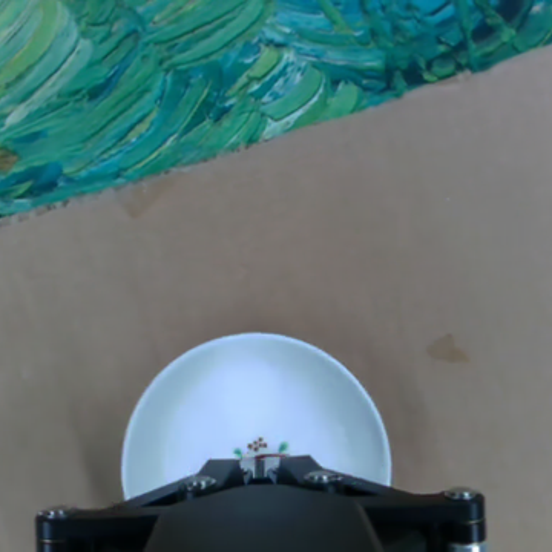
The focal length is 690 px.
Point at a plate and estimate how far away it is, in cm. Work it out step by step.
Location: (246, 397)
Edges: (129, 419), (374, 406)
Span in pixels = √((374 - 129)² + (419 - 406)²) = 245 px
True span ≈ 9.5 cm
Depth = focal length × true span / span in pixels = 690 × 9.5 / 245 = 26.8 cm
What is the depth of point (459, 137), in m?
0.283
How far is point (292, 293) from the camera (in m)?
0.284
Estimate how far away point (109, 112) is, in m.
0.290
